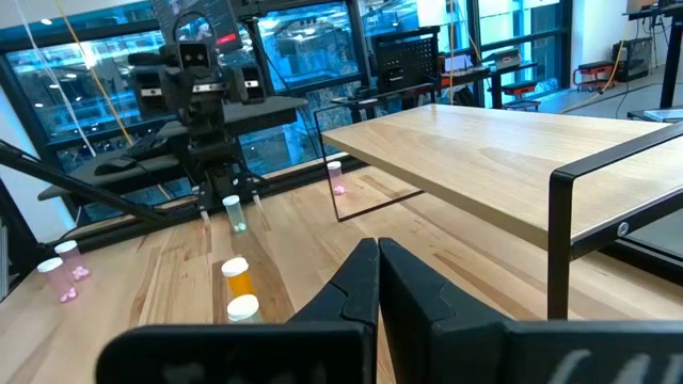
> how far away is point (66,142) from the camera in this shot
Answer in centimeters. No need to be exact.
279cm
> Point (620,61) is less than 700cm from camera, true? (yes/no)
yes
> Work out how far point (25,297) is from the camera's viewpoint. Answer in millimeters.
520mm
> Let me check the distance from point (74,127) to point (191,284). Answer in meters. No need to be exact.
3.16m
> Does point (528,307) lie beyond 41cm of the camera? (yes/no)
no
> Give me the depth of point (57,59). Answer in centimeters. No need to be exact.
263cm
